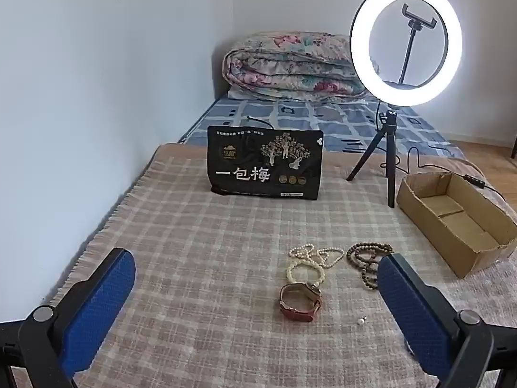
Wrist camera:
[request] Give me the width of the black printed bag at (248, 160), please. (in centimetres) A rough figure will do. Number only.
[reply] 14
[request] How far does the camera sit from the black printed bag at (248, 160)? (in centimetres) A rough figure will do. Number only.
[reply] 60
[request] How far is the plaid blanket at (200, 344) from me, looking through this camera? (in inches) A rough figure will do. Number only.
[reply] 13
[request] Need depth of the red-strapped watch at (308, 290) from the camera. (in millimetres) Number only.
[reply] 383
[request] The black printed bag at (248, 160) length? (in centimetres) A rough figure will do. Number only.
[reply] 23
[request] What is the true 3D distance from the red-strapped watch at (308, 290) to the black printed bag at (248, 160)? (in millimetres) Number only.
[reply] 302
